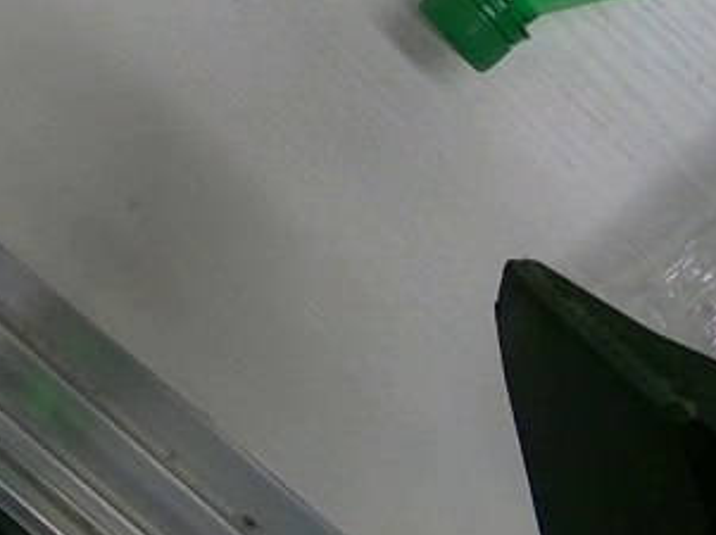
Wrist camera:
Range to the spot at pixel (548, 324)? Roughly 12.6 centimeters.
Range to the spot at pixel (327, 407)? Roughly 35.9 centimeters.
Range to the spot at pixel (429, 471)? Roughly 36.7 centimeters.
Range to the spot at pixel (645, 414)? Roughly 9.6 centimeters.
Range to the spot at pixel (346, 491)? Roughly 37.0 centimeters.
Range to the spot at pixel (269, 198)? Roughly 33.3 centimeters.
